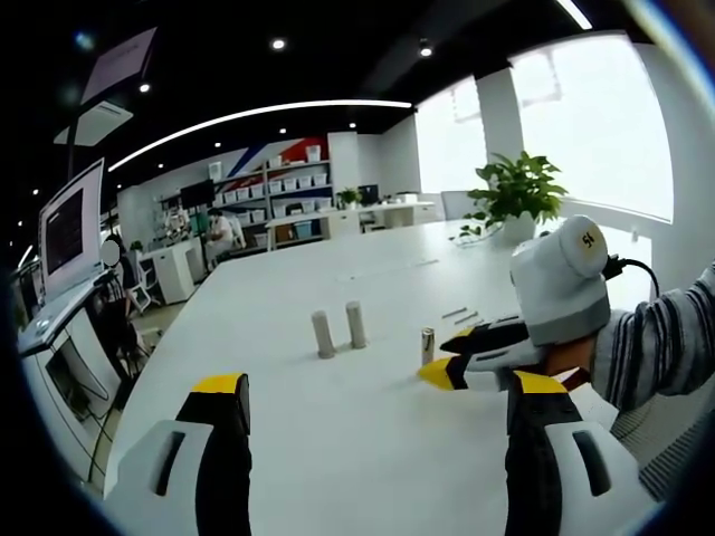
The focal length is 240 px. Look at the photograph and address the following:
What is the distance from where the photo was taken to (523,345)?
0.480ft

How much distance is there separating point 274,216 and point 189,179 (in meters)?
2.489

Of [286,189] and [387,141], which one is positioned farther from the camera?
[387,141]

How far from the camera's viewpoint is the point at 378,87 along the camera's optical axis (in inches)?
132.45

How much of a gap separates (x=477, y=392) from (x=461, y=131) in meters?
3.851

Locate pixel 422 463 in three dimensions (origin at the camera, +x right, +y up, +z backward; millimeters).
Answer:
(42, -160, -148)

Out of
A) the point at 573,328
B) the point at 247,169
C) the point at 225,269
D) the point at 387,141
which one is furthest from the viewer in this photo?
the point at 387,141

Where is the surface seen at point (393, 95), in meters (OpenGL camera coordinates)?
(0.407, 3.552, -3.722)

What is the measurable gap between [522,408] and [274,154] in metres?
5.922

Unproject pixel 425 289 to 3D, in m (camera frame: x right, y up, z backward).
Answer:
(0.109, -0.034, -0.489)

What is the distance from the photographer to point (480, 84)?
2164mm

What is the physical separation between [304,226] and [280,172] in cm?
139.8

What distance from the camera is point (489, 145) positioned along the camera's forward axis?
2.465 meters

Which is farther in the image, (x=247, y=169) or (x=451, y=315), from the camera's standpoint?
(x=247, y=169)

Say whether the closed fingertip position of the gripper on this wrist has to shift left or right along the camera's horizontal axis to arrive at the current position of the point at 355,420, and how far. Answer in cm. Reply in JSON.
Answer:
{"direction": "left", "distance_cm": 2.1}

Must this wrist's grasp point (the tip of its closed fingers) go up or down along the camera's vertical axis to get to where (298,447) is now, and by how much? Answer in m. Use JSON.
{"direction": "down", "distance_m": 0.104}

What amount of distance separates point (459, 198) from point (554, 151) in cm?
148.7

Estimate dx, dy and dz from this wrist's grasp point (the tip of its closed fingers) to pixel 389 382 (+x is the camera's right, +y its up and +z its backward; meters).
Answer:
(0.015, -0.067, -0.138)

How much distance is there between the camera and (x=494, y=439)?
0.155 m

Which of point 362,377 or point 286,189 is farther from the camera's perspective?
point 286,189

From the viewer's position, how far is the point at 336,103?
3283mm

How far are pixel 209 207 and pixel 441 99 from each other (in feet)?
16.663

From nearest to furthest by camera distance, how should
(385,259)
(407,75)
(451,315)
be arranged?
1. (451,315)
2. (385,259)
3. (407,75)

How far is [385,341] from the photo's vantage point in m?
0.334

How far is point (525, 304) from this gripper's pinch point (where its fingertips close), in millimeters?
104

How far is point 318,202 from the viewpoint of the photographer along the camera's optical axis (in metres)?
4.916

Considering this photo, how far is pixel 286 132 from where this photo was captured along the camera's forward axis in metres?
4.609
